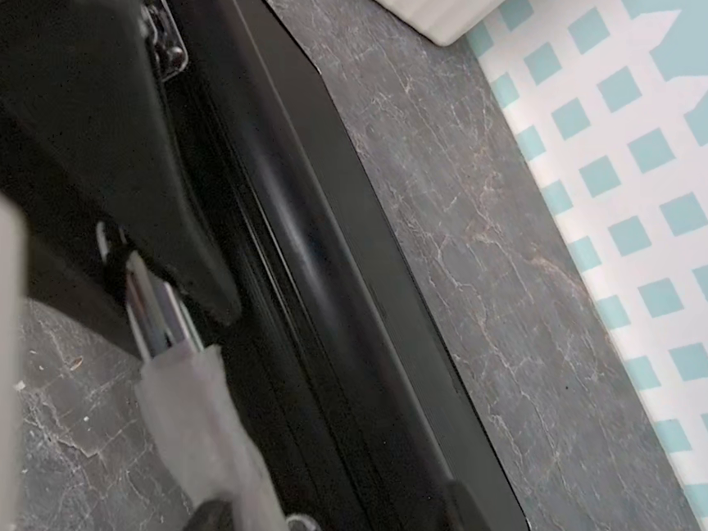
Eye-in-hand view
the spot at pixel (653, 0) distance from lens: 19.0 in
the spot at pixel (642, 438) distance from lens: 20.4 in
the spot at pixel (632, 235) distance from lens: 21.5 in
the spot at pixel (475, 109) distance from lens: 20.8 in
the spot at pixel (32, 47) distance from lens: 2.7 in
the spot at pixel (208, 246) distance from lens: 4.4 in
